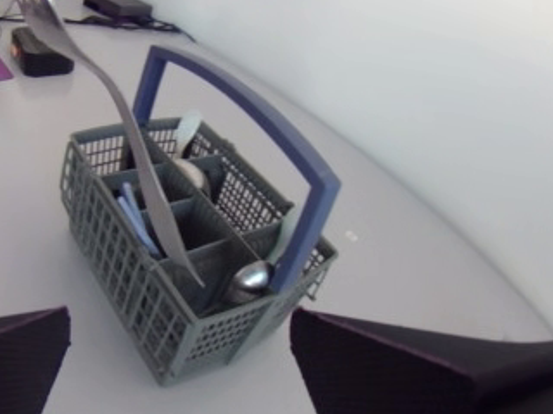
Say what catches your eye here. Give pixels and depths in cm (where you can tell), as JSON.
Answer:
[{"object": "long silver fork", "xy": [137, 142]}, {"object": "blue handle", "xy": [303, 152], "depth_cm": 23.2}, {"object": "silver spoon", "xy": [249, 278], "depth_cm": 26.8}]

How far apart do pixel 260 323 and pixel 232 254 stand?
0.06 m

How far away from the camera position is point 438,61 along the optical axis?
0.67m

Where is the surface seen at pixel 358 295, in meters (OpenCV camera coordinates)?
(0.106, 0.109, 0.480)

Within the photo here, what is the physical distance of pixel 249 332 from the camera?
29.5 centimetres

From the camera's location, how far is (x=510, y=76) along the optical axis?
592 mm

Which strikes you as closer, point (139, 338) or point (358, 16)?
point (139, 338)

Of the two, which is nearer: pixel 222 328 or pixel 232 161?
pixel 222 328

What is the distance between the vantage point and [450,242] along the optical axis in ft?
2.24

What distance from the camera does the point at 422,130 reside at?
0.73m

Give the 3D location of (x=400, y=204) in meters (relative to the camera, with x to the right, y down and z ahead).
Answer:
(0.231, -0.006, 0.706)

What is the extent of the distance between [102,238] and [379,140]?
2.086 ft

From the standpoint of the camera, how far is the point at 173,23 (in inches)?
41.81

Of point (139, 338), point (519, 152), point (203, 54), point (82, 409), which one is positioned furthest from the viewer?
point (203, 54)

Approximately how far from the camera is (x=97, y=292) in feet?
1.11

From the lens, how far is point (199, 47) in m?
1.01

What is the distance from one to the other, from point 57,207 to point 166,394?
0.25 m

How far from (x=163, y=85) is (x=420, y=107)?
0.51m
